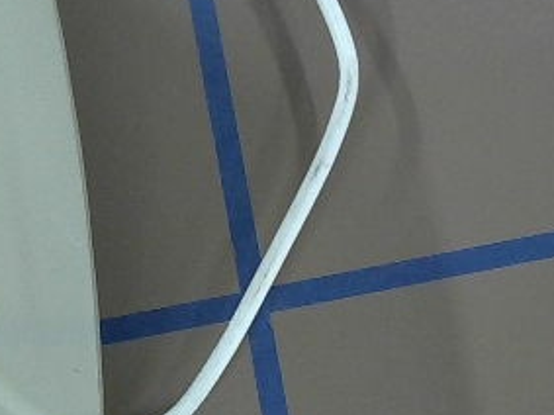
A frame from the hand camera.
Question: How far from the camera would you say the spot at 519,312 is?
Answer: 34.7 centimetres

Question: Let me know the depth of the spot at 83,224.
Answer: 34.4 centimetres

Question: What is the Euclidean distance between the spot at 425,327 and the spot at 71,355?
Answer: 13.0 centimetres

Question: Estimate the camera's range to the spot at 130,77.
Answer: 37.7 centimetres

